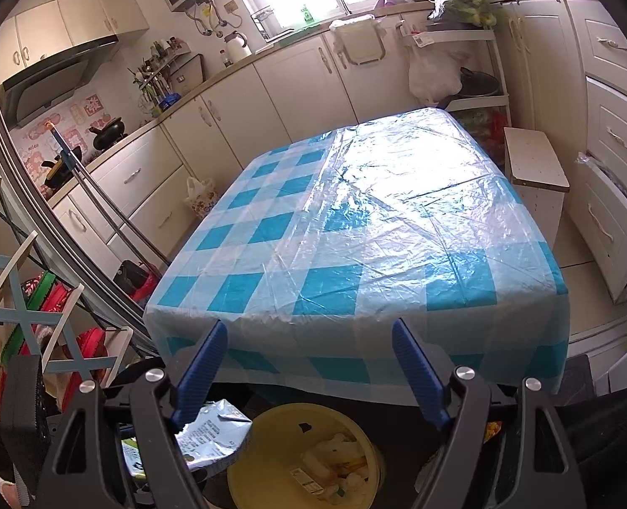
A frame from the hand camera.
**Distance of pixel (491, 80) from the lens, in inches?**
26.3 inches

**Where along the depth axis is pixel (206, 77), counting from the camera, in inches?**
57.6 inches

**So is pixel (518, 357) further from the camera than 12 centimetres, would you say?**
yes

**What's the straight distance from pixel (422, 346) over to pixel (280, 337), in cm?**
16.0 centimetres

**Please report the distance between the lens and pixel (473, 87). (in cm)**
69.4 centimetres

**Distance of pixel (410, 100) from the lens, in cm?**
96.7 centimetres

